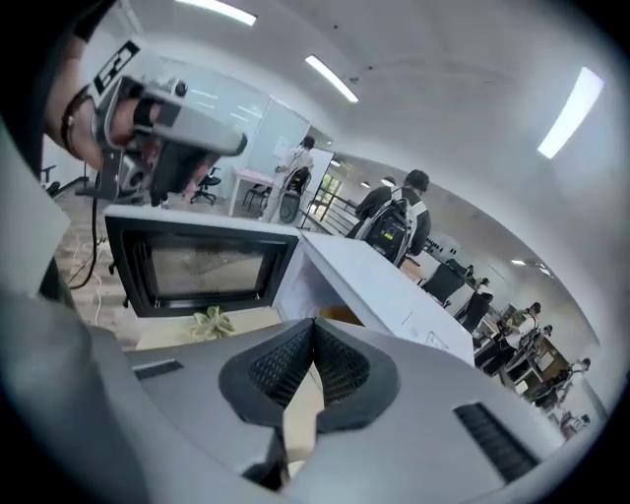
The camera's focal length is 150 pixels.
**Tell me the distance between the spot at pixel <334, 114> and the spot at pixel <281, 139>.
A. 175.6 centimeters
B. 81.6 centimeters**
A

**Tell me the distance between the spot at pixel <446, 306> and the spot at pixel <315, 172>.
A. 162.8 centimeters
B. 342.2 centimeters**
B

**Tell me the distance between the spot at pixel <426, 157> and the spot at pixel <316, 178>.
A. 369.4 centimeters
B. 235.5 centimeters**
B

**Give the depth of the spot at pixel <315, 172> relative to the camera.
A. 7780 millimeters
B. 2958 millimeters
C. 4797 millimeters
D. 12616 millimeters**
B

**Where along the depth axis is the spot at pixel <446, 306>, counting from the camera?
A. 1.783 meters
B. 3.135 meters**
A

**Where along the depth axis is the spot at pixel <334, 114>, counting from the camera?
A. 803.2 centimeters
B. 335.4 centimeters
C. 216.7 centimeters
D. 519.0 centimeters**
B

